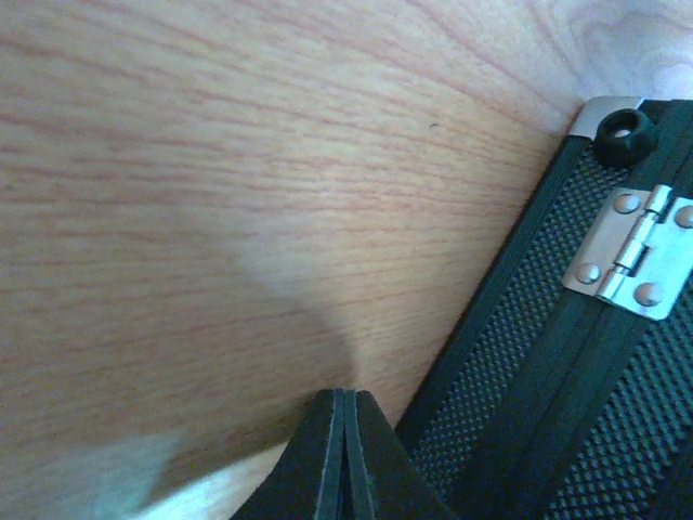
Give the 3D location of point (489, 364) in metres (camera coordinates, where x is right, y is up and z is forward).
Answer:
(0.040, -0.027, 0.114)

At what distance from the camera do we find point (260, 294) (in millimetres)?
75

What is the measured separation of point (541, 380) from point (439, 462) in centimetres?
3.4

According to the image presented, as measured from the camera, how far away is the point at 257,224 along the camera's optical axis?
0.228ft

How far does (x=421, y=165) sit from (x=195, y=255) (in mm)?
51

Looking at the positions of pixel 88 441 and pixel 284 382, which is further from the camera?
pixel 284 382

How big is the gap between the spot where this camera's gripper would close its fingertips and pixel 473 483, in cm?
3.9

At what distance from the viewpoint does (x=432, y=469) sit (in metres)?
0.112

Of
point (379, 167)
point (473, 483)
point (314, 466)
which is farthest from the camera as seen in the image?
point (473, 483)

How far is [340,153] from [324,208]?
0.010m

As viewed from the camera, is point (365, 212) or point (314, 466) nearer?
point (314, 466)

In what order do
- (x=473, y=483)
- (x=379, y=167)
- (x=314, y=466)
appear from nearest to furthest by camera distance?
(x=314, y=466) < (x=379, y=167) < (x=473, y=483)

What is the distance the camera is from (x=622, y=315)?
98mm

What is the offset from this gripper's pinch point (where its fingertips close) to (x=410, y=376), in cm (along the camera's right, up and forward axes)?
(1.8, 0.3, 2.3)

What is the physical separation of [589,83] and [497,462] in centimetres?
11.3

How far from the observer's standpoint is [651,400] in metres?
0.090

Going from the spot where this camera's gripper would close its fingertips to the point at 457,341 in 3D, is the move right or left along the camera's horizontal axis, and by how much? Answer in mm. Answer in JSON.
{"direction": "right", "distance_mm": 32}

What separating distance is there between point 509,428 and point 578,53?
0.104 metres

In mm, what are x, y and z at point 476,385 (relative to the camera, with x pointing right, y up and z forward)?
(36, -33, 114)

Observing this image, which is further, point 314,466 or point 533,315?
point 533,315

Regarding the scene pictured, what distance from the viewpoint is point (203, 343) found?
7.0cm

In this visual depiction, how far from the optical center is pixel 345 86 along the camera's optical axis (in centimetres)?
7.1

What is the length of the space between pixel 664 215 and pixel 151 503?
0.127 m

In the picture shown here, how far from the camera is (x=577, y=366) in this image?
100mm

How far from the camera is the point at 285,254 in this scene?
7.5cm

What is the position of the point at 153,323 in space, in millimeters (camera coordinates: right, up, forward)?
(-28, -9, 63)

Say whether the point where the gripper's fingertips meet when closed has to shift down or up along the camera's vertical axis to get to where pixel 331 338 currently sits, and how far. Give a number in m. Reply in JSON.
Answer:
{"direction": "up", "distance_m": 0.018}
